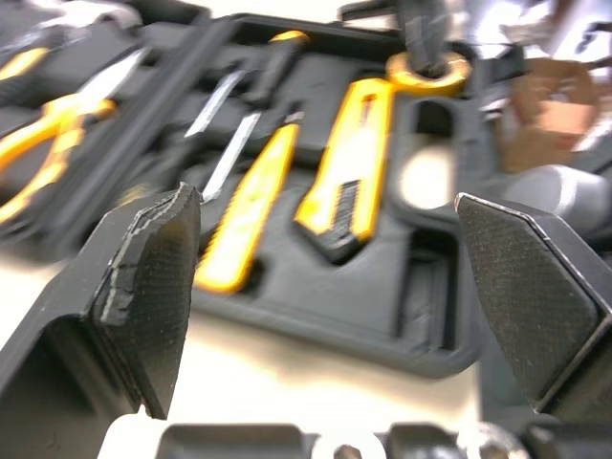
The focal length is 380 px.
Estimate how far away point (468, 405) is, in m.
0.154
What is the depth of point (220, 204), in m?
0.195
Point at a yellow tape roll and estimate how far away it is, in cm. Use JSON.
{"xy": [406, 80], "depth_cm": 24.2}
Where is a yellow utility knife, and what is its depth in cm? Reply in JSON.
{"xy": [222, 273], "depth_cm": 16.9}
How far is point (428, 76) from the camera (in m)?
0.245
